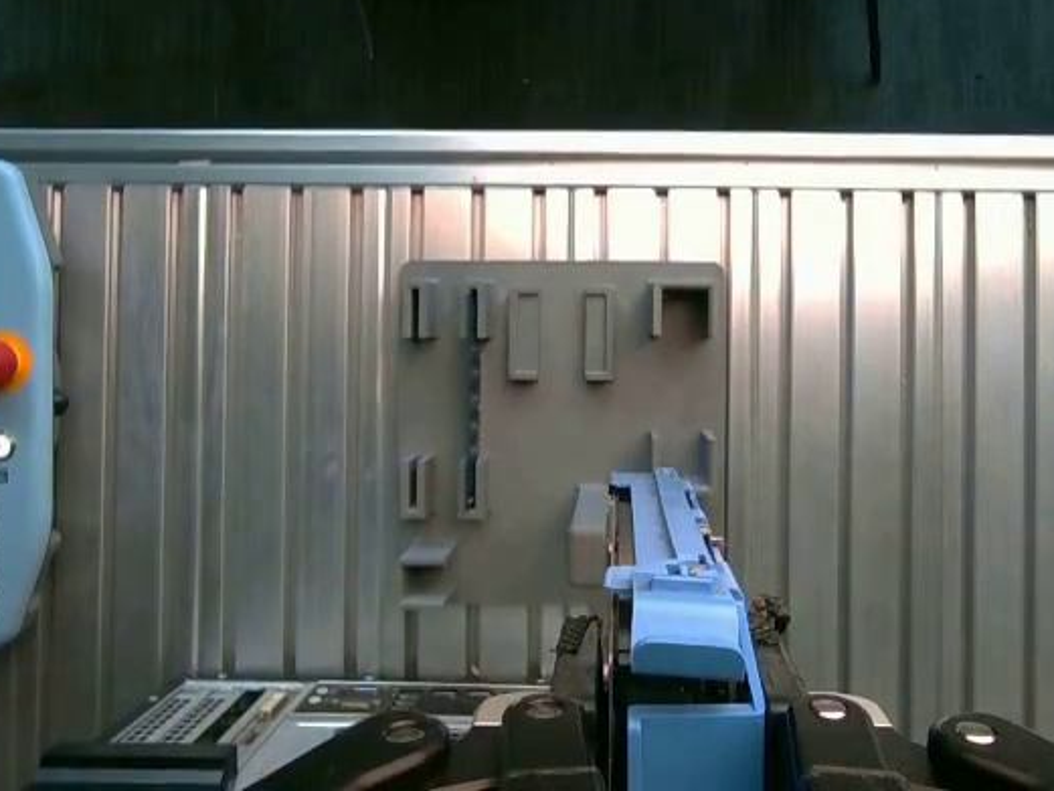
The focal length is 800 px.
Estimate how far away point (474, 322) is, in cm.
49.2
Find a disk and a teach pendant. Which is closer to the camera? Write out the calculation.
Disk: at (664, 557), depth ≈ 16.1 cm
Teach pendant: at (3, 407), depth ≈ 47.3 cm
Compare the depths: 16.1 < 47.3
Closer: disk
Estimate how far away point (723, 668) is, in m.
0.12
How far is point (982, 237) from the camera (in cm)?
51.7
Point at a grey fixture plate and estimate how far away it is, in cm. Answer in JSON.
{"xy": [557, 427], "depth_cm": 50.3}
